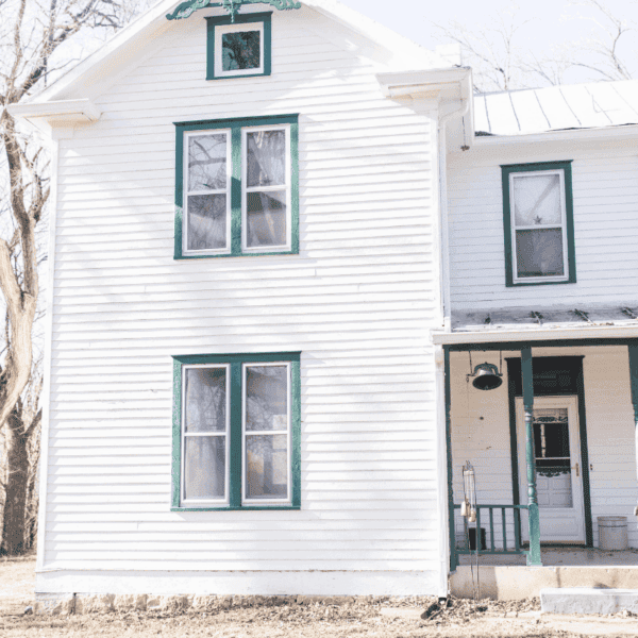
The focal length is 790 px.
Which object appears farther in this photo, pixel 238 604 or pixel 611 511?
pixel 611 511

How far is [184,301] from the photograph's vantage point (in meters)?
9.53

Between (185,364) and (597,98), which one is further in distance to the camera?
(597,98)

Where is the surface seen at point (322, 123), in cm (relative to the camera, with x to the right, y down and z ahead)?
(5, -239, 962)

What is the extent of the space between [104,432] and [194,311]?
1791mm

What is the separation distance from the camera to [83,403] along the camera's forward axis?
9.49 meters

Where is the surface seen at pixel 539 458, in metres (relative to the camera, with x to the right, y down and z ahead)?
(3.12, 1.98, 11.13)

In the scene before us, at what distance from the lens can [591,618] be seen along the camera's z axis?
313 inches

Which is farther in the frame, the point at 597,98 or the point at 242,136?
the point at 597,98

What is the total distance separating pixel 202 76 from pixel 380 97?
230 cm

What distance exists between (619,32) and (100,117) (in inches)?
669

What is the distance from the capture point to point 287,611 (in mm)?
8531

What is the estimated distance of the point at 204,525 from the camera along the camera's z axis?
905cm

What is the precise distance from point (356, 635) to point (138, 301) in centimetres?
461

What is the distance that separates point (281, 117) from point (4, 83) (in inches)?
353

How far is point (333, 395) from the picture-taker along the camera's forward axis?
9.11 metres

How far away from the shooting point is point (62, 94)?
32.6 feet

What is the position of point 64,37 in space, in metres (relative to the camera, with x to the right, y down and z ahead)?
(-5.54, -6.12, 17.12)

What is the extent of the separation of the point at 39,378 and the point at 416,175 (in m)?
13.5

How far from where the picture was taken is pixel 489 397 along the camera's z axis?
10.9 metres

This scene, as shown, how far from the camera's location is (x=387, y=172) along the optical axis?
942cm
